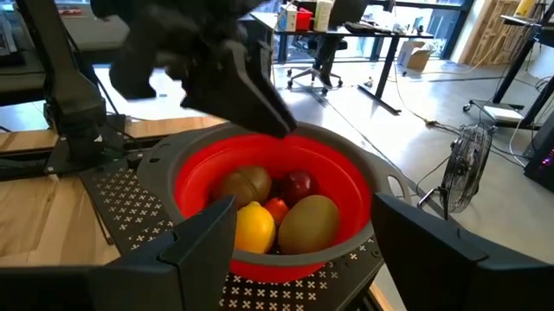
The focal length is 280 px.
In the end effector's frame, what displacement reaches the lemon @ (252, 226)? Answer: Shift 1.5 inches left, 3.6 inches down and 4.5 inches forward.
